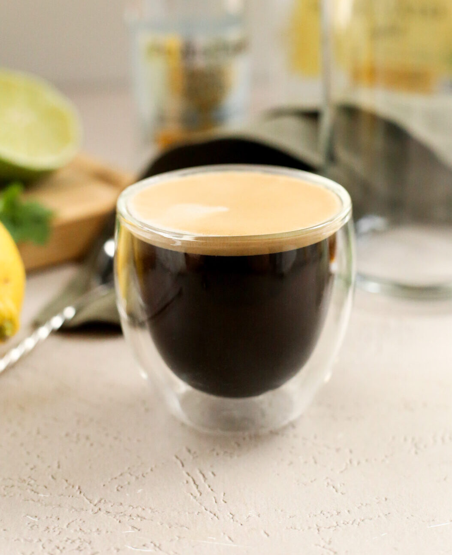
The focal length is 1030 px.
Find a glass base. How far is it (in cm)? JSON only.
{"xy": [236, 412], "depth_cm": 30.2}
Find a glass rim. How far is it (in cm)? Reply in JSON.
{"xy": [234, 238], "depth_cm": 26.8}
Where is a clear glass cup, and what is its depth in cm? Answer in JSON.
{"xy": [234, 311], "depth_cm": 27.8}
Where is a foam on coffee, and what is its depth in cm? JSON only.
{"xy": [236, 212], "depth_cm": 28.6}
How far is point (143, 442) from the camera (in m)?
0.292
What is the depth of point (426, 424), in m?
0.300
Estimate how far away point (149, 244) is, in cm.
28.1
